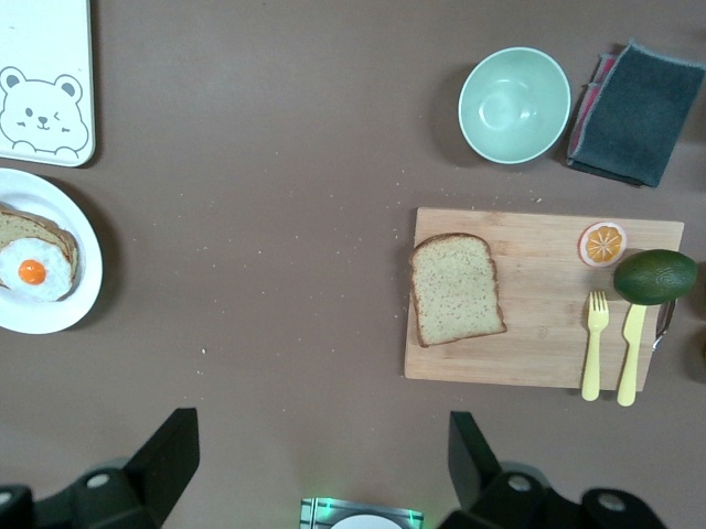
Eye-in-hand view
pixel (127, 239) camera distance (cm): 58.1
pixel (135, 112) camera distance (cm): 53.6
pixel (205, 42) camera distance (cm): 50.9
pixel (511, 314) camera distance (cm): 56.4
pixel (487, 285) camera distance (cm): 53.5
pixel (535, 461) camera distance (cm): 63.3
